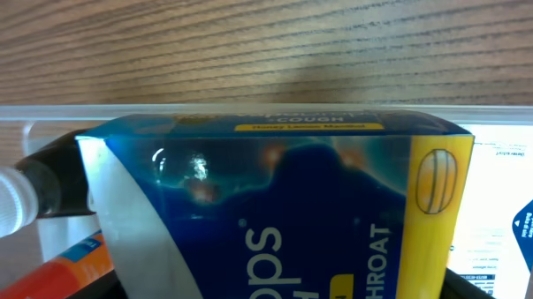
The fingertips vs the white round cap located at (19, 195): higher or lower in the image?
lower
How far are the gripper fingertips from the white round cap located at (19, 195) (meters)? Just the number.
0.120
